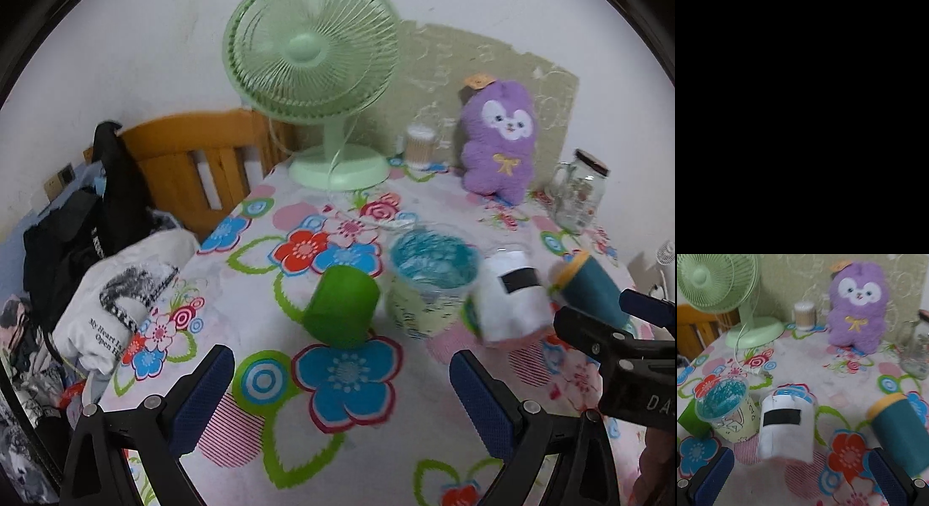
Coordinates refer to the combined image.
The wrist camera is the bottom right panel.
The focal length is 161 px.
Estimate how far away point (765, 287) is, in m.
0.39
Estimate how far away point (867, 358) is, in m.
0.33
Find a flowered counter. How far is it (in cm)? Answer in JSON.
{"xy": [775, 498], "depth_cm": 16.8}
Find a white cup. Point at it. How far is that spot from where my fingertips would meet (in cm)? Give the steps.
Where the fingertips would meet: pixel (802, 447), depth: about 12.9 cm
White cup: pixel (785, 427), depth: about 16.0 cm
Ahead = object depth - fingertip depth = 16.0 - 12.9 = 3.1 cm
Right of the fingertips: about -1.7 cm
Down from the fingertips: about -1.2 cm
Total distance = sqrt(ahead^2 + right^2 + down^2) = sqrt(3.1^2 + (-1.7)^2 + (-1.2)^2) = 3.7 cm
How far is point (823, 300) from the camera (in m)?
0.37
